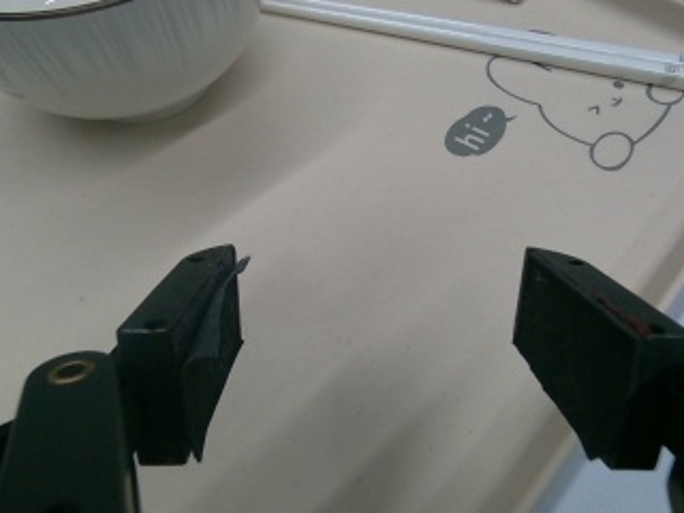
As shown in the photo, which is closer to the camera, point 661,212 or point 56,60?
point 56,60

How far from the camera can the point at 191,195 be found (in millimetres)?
169

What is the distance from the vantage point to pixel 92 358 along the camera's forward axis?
6.8cm

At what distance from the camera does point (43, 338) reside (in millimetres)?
142

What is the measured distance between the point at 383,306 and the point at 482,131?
0.281 feet

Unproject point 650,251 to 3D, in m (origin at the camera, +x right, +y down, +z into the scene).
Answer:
(0.103, -0.002, 0.156)

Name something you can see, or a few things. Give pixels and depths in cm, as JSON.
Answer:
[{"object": "white bowl", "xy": [97, 52], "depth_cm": 12.7}]

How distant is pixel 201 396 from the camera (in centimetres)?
7.5

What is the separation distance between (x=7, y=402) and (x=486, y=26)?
0.23m

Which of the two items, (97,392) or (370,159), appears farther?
(370,159)

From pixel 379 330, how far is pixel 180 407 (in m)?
0.08

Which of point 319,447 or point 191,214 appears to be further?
point 191,214

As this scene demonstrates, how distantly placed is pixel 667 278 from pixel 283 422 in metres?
0.13

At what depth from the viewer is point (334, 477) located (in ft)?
0.40

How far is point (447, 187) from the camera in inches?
6.71

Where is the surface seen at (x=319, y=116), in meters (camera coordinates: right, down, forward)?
(-0.009, -0.057, 0.188)

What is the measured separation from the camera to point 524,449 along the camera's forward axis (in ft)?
0.41

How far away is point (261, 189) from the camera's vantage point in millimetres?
170
